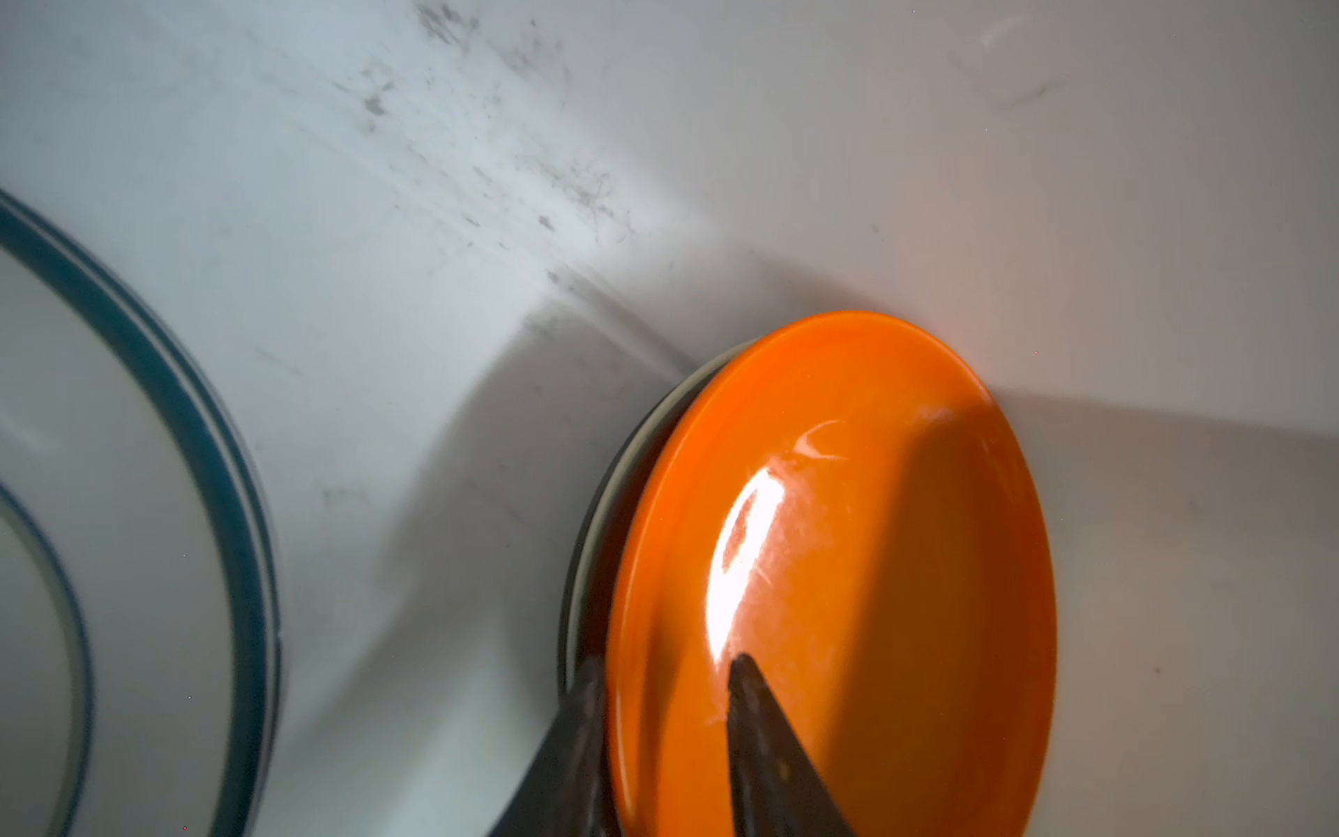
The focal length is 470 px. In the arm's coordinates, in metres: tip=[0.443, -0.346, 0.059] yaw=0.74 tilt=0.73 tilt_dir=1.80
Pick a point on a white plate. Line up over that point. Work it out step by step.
White plate: pixel (137, 565)
Where the gripper would land: (662, 680)
Offset right in the image ≈ -0.087 m
Offset up in the image ≈ 0.024 m
Image right, in the arm's axes = (cos(yaw), sin(yaw)) = (cos(0.74), sin(0.74)) = (0.738, 0.674)
Image up, in the arm's axes = (-sin(yaw), cos(yaw)) = (-0.674, 0.738)
Move = offset right × image right + offset up × image up = -0.087 × (0.738, 0.674) + 0.024 × (-0.674, 0.738) = (-0.080, -0.041) m
New position = tip + move = (0.443, -0.346) + (-0.080, -0.041) = (0.363, -0.387) m
Distance to move = √((-0.080)² + (-0.041)²) = 0.090 m
Lined up to begin with (within 0.02 m)? 0.090 ≥ 0.02, so no
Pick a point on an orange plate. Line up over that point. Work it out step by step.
Orange plate: pixel (839, 536)
Where the gripper would land: (662, 680)
Offset right in the image ≈ 0.054 m
Offset up in the image ≈ 0.022 m
Image right, in the arm's axes = (cos(yaw), sin(yaw)) = (cos(0.74), sin(0.74)) = (0.738, 0.674)
Image up, in the arm's axes = (-sin(yaw), cos(yaw)) = (-0.674, 0.738)
Move = offset right × image right + offset up × image up = 0.054 × (0.738, 0.674) + 0.022 × (-0.674, 0.738) = (0.025, 0.053) m
New position = tip + move = (0.443, -0.346) + (0.025, 0.053) = (0.468, -0.293) m
Distance to move = √(0.025² + 0.053²) = 0.059 m
Lined up to begin with (within 0.02 m)? 0.059 ≥ 0.02, so no
